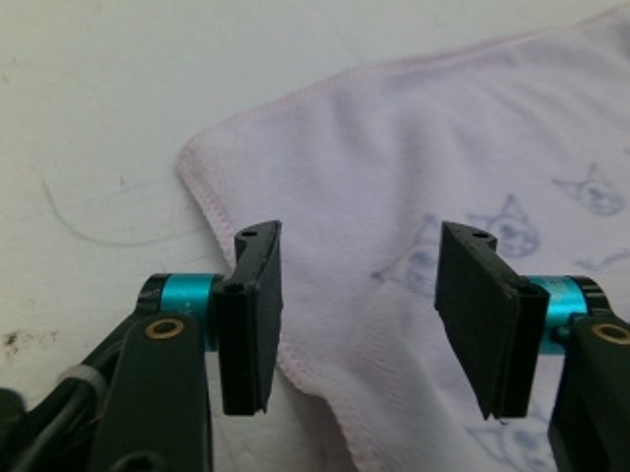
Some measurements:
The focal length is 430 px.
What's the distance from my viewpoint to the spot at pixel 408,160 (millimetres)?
174 mm
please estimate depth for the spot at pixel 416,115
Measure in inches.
7.5 in
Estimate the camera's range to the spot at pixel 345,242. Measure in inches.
5.5 in
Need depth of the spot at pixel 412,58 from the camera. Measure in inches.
8.7 in
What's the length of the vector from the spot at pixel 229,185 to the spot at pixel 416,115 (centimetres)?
9.2 cm
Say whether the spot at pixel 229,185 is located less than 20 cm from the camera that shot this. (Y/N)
Y
